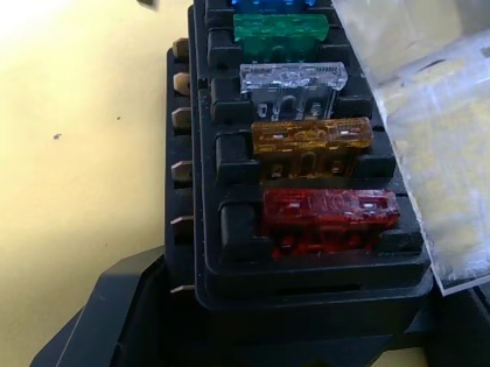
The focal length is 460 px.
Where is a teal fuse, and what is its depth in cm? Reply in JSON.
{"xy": [273, 37], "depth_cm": 9.8}
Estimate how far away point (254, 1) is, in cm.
10.9
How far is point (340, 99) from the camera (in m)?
0.09
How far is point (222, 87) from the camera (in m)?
0.09
